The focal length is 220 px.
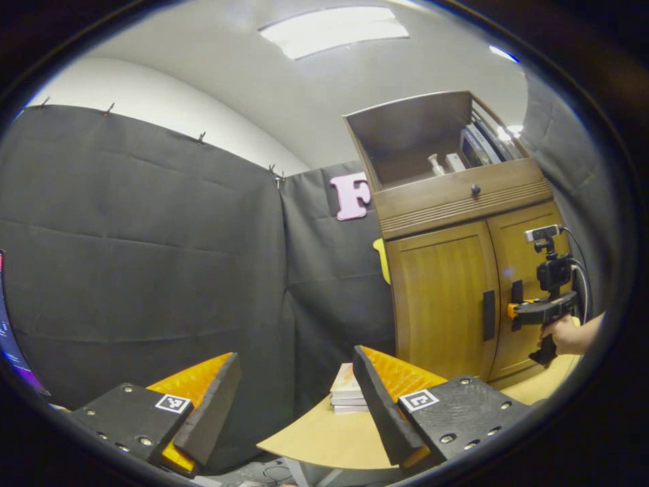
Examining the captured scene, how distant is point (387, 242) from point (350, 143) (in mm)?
2606

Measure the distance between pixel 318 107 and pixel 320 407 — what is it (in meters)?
2.81

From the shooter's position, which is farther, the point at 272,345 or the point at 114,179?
the point at 272,345

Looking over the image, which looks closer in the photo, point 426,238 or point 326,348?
point 426,238

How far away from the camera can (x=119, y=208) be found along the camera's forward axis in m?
0.47

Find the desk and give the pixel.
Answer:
[328, 439]

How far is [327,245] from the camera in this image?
126.9 centimetres

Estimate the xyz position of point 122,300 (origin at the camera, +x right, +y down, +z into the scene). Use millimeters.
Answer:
(-599, 200, 416)

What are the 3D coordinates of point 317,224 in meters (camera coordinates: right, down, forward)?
(-0.042, -0.135, 1.332)

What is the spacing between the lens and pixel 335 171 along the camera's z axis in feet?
4.75

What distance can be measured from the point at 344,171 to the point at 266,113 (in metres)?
1.50

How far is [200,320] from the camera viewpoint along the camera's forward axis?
2.164 ft

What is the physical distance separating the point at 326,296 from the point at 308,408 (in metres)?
0.83

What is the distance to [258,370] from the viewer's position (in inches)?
31.47

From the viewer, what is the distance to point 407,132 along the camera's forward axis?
852 millimetres

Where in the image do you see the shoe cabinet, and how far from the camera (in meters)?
(450,270), 0.506 meters

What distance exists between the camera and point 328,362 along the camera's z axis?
43.64 inches

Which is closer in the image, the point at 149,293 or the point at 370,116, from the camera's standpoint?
the point at 149,293

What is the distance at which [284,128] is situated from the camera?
7.608 feet
